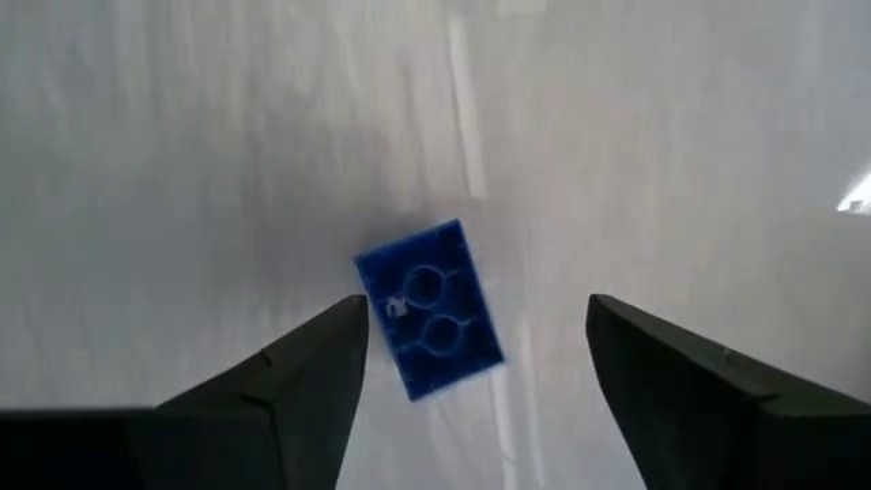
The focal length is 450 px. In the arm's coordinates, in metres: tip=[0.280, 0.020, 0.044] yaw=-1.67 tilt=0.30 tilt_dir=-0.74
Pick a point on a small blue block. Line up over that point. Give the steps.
Small blue block: at (432, 309)
Spot straight below the gripper: (449, 292)
Offset right in the picture ≈ -0.006 m
Offset up in the picture ≈ -0.005 m
Picture right, in the arm's axes = (cos(yaw), sin(yaw)) = (cos(-1.67), sin(-1.67)) = (-0.099, -0.995)
Picture up, in the arm's axes = (-sin(yaw), cos(yaw)) = (0.995, -0.099)
Move = offset right × picture right + offset up × picture up = -0.006 × (-0.099, -0.995) + (-0.005) × (0.995, -0.099) = (-0.004, 0.006) m
New position = tip + move = (0.280, 0.020) + (-0.004, 0.006) = (0.276, 0.026) m
Distance to move = √((-0.004)² + 0.006²) = 0.007 m
Already lined up (within 0.02 m)? 0.007 < 0.02, so yes
